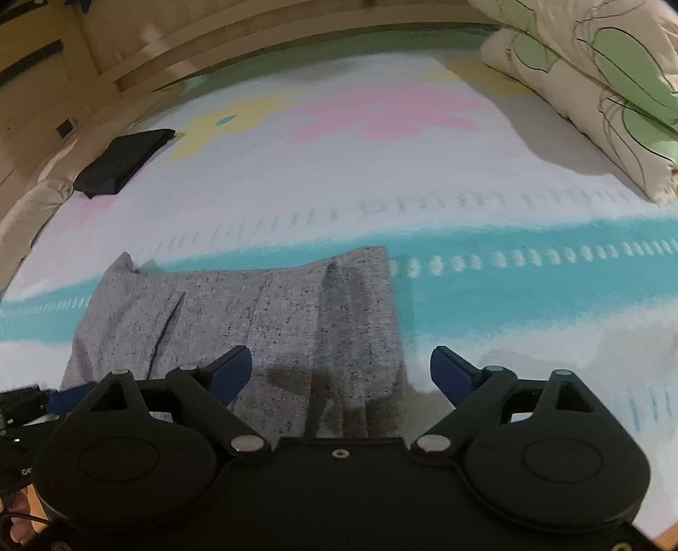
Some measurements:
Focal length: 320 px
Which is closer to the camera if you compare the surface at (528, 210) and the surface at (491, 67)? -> the surface at (528, 210)
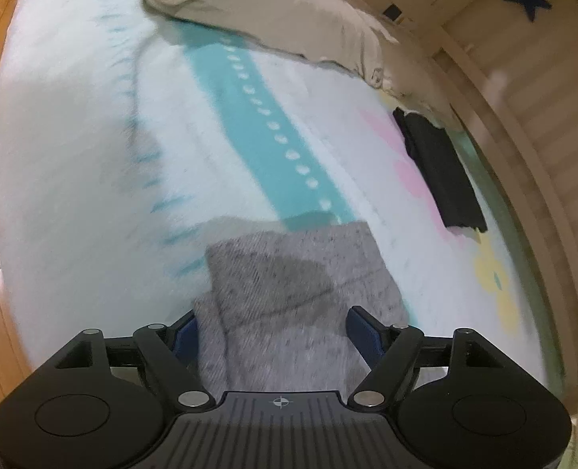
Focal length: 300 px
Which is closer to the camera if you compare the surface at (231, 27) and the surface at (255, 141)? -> the surface at (255, 141)
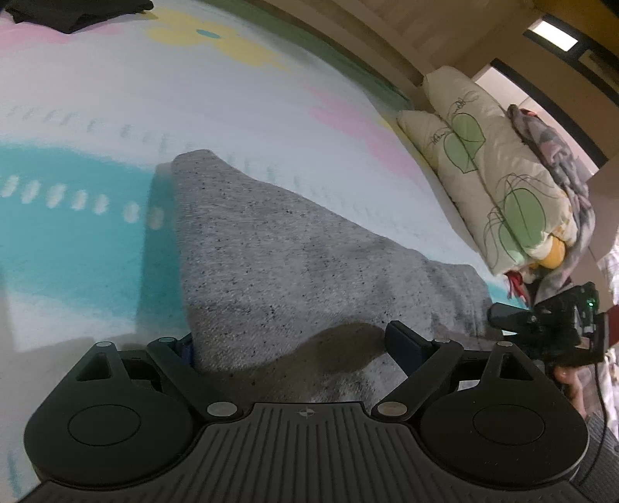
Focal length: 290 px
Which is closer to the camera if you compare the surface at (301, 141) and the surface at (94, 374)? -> the surface at (94, 374)
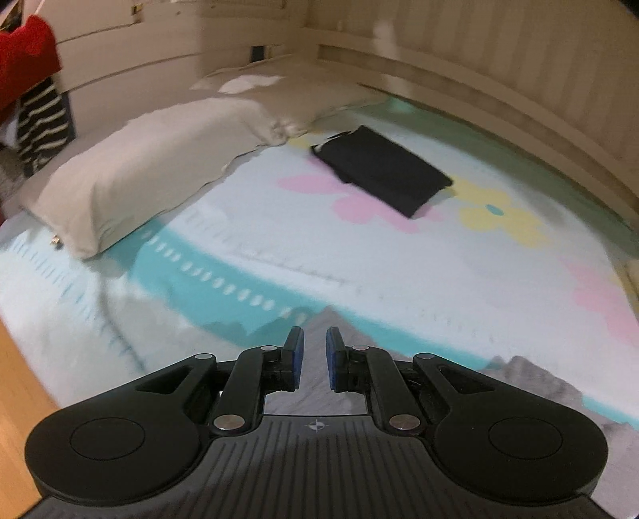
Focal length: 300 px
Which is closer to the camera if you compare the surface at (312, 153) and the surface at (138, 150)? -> the surface at (138, 150)
